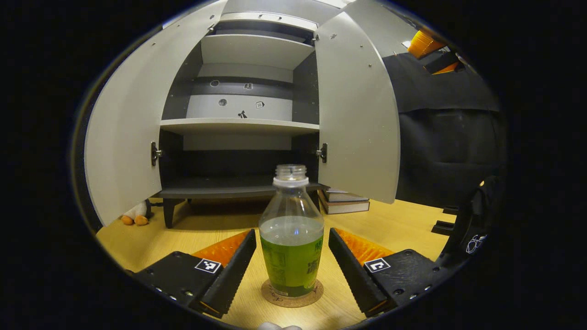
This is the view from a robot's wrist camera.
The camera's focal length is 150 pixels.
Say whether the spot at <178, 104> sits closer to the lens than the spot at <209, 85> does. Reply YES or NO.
YES
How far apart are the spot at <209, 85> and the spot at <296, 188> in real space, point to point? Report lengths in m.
0.651 meters
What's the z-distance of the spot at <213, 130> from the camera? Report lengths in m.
0.386 meters
